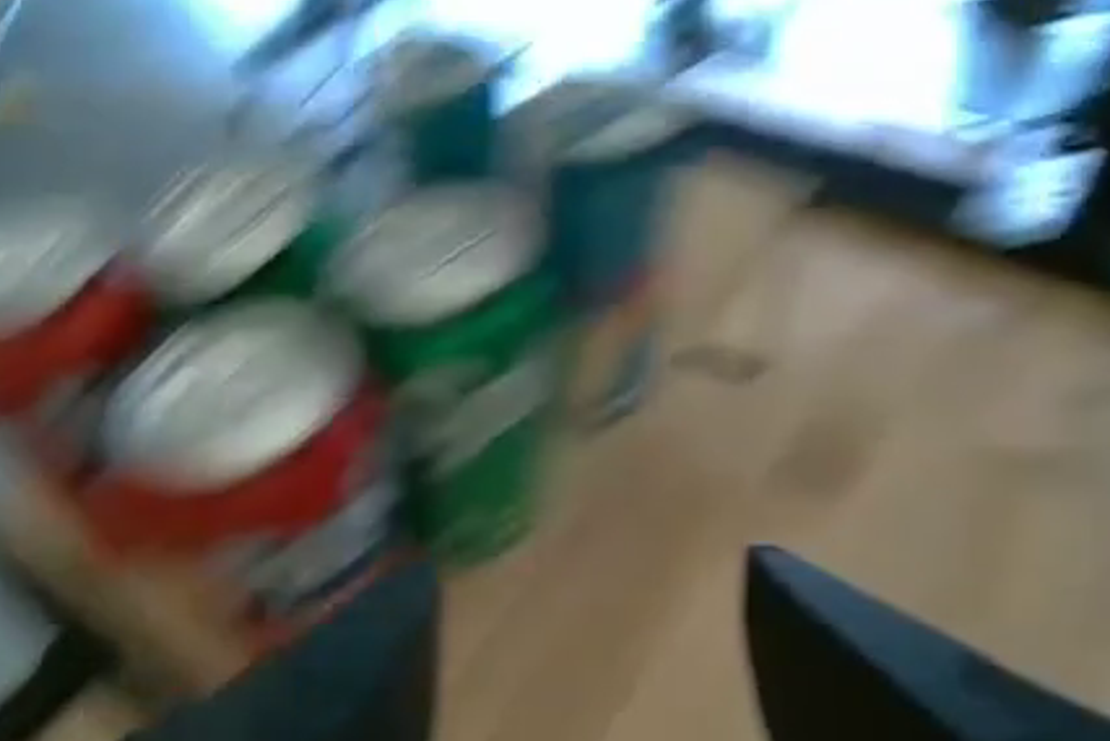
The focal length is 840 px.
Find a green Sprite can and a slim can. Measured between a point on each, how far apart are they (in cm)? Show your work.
Green Sprite can: at (243, 230), depth: about 25.2 cm
Slim can: at (599, 126), depth: about 26.9 cm
Offset in the image plane: about 11.5 cm
Depth offset = 26.9 - 25.2 = 1.7 cm
Distance = sqrt(offset in the image plane^2 + depth offset^2) = sqrt(11.5^2 + 1.7^2) = 11.6 cm
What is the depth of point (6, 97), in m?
2.653
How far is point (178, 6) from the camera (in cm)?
304.0
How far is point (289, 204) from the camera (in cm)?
25.5
